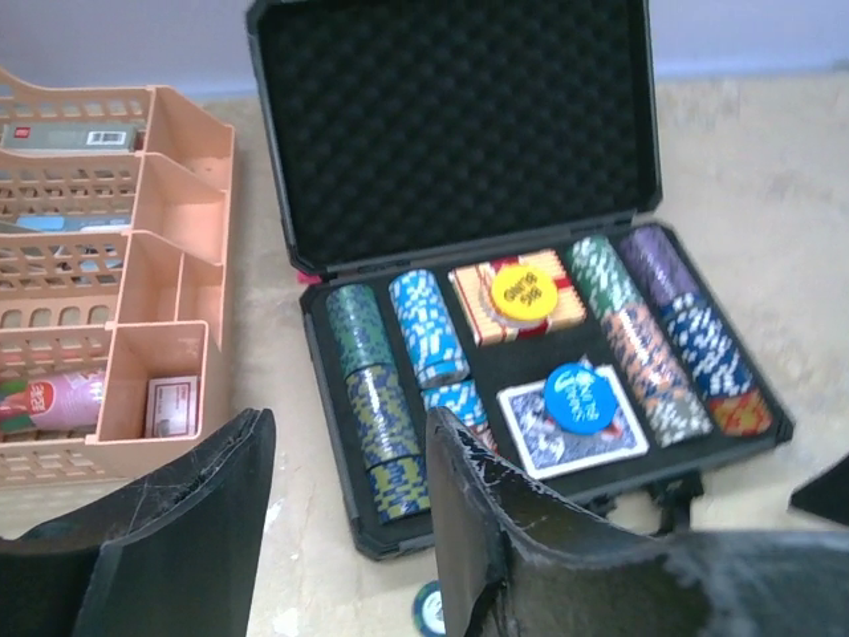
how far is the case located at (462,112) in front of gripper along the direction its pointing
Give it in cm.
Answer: About 36.8 cm.
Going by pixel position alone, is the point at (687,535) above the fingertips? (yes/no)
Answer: No.
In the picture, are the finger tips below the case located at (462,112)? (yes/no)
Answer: Yes.
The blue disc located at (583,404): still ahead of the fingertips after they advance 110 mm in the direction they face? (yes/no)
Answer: Yes.
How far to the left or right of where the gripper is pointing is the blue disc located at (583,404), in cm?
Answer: Right 14.7 cm.
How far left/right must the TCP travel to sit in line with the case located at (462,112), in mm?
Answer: Right 78 mm.
